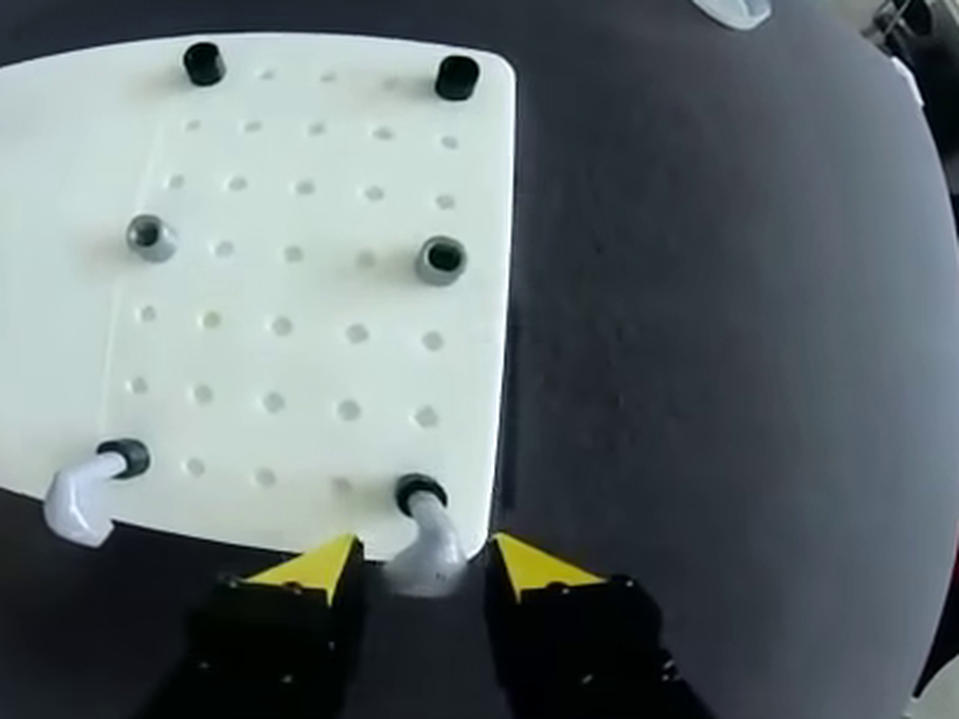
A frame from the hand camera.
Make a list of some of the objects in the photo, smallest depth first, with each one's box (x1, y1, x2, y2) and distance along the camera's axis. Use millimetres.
- black cylindrical cap: [96, 439, 152, 481]; 112 mm
- gray cylindrical tube: [126, 215, 177, 264]; 115 mm
- black cylindrical cap: [184, 42, 226, 86]; 118 mm
- gray cylindrical tube: [415, 236, 469, 287]; 129 mm
- black cylindrical cap: [434, 54, 481, 100]; 129 mm

